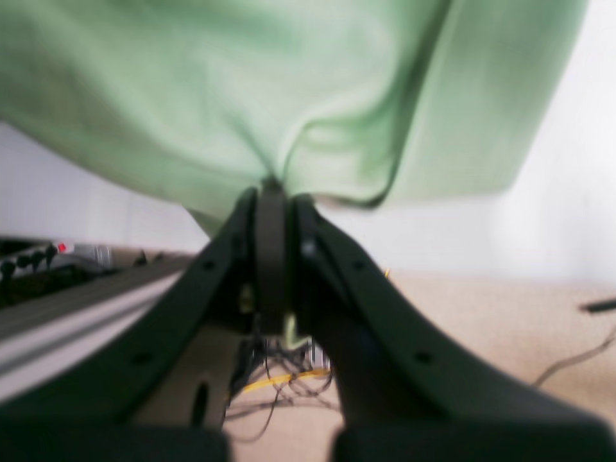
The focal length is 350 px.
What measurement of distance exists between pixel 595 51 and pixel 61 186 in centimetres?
27.9

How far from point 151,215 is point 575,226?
202 millimetres

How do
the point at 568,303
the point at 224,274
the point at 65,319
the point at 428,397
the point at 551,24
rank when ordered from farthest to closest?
1. the point at 568,303
2. the point at 65,319
3. the point at 551,24
4. the point at 224,274
5. the point at 428,397

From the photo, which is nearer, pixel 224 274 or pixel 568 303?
pixel 224 274

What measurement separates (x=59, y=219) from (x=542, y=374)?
1026mm

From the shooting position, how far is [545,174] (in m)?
0.148

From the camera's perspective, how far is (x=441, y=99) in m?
0.141

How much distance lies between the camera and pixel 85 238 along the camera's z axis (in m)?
0.213

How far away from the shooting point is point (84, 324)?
0.795 ft

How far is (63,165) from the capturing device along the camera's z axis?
0.696ft

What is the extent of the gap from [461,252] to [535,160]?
47 millimetres

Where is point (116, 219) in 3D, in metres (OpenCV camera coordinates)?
(-0.115, -0.007, 0.204)

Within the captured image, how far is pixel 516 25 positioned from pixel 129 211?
0.204 metres

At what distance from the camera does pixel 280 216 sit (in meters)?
0.097

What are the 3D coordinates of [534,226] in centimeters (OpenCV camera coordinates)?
(9.4, -0.2, 15.2)

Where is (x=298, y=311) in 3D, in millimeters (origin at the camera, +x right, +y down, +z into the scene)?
(-3, 23, 101)

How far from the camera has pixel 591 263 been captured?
0.484 feet

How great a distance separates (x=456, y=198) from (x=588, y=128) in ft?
0.175

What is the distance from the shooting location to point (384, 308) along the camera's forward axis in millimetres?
70

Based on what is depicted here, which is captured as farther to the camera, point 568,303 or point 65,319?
point 568,303

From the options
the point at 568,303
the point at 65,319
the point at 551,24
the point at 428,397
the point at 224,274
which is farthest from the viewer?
the point at 568,303

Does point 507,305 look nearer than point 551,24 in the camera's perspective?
No

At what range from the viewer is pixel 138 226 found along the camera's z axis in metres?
0.198
